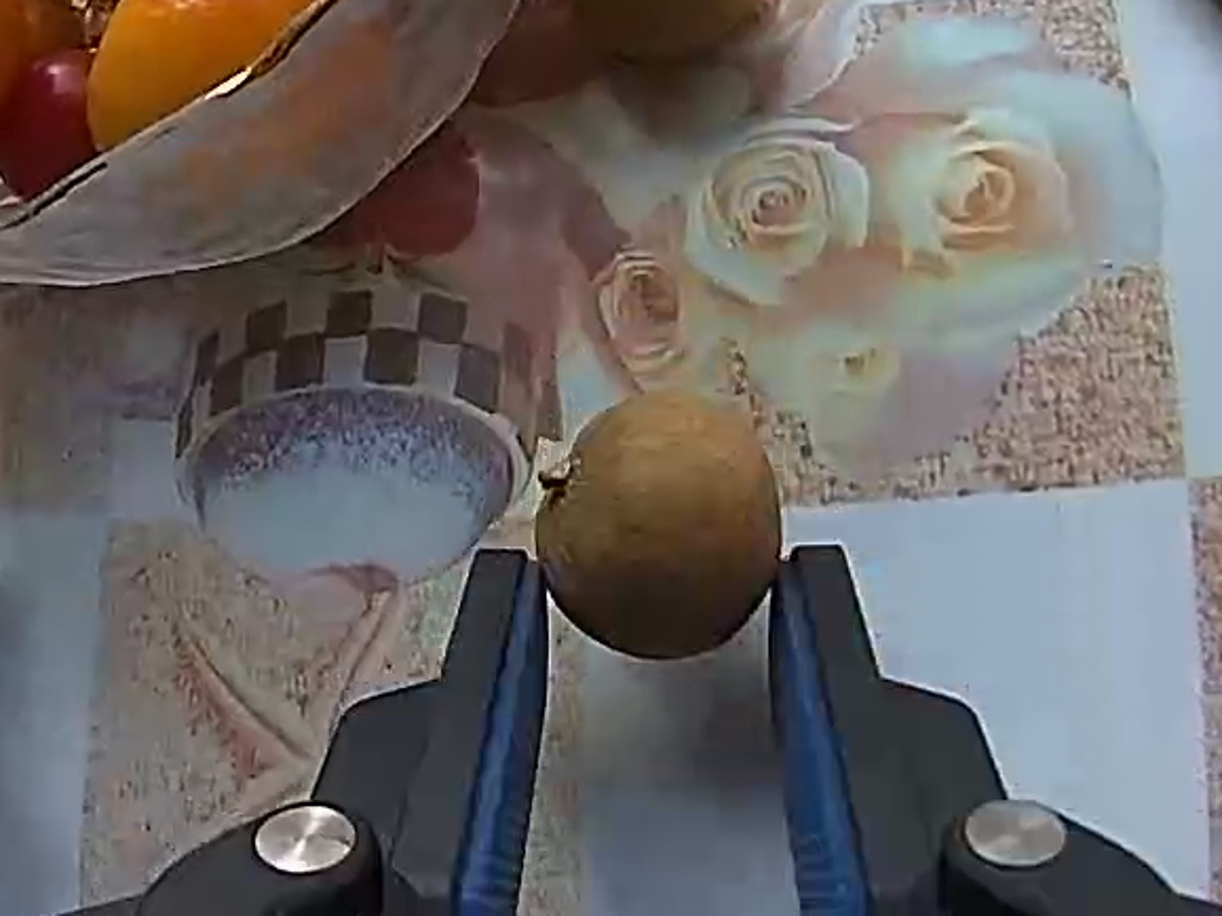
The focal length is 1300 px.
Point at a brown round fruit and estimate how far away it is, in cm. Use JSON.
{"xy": [663, 535], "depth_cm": 11.1}
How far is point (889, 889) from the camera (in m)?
0.07
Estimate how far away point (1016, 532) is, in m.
0.13
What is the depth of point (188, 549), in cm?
15.4
